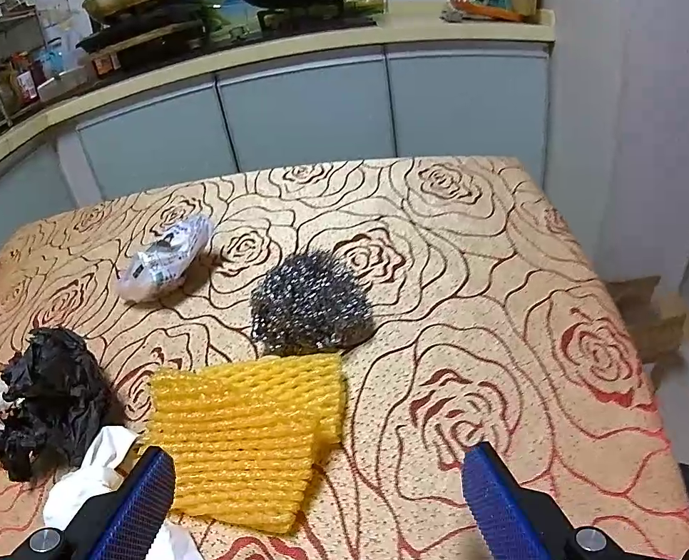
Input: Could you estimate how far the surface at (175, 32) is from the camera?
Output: 93.3 cm
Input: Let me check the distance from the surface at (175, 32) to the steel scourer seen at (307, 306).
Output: 104.4 cm
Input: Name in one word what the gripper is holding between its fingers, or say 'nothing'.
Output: Nothing
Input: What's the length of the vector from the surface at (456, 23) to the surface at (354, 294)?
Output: 85.2 cm
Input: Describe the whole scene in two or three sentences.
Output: A table covered with a rose-patterned cloth stands in a kitchen, with pale blue-grey cabinets and a cluttered counter behind it. On the table are a yellow mesh item, a dark metallic scourer, a crumpled black plastic bag, a clear crumpled plastic wrapper and a white crumpled item. Two blue ribbed gripper fingers reach in from the bottom edge.
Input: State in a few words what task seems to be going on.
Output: Possibly tidying items on a table
